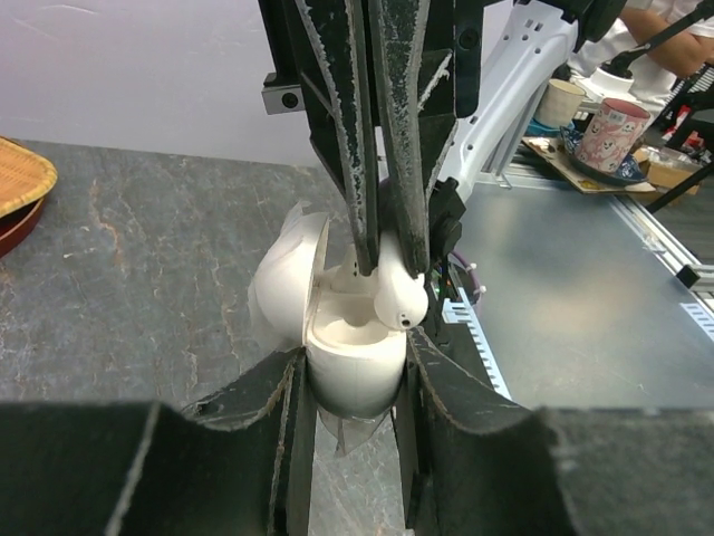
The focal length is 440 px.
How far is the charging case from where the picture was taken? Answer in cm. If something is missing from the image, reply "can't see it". 9.5
